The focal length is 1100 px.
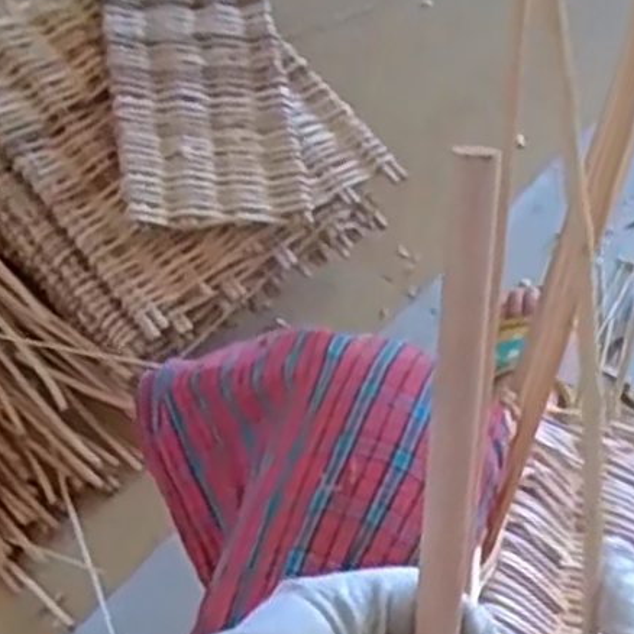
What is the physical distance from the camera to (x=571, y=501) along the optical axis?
0.617 m

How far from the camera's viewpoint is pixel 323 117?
3.143 feet

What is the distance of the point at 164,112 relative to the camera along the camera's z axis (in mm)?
912

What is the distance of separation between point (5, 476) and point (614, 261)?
0.588m

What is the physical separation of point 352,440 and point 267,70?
1.843 feet

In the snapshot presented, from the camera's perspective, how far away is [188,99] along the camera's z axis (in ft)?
3.021

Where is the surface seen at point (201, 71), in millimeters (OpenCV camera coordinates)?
(-98, -209, 938)

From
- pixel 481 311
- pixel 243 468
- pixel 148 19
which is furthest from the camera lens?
pixel 148 19

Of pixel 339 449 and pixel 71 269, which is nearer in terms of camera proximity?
pixel 339 449

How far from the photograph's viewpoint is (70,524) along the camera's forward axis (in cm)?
89.0

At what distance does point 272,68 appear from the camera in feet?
3.112

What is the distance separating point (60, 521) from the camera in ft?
2.924

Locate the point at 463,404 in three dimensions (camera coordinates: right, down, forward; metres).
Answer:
(0.045, 0.027, 0.341)

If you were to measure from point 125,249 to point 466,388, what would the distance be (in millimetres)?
568

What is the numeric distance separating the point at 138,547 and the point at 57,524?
69mm

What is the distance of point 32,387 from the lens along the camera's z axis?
0.892 meters

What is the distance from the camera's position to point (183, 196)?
2.853ft

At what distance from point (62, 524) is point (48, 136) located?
0.317 meters

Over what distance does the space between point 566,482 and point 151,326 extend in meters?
0.358

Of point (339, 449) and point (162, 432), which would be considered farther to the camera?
point (162, 432)

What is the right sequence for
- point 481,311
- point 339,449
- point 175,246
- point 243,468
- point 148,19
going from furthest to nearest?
1. point 148,19
2. point 175,246
3. point 243,468
4. point 339,449
5. point 481,311

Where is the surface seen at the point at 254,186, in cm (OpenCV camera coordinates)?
(-5.1, -10.5, 88.6)

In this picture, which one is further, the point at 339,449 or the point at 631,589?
the point at 339,449
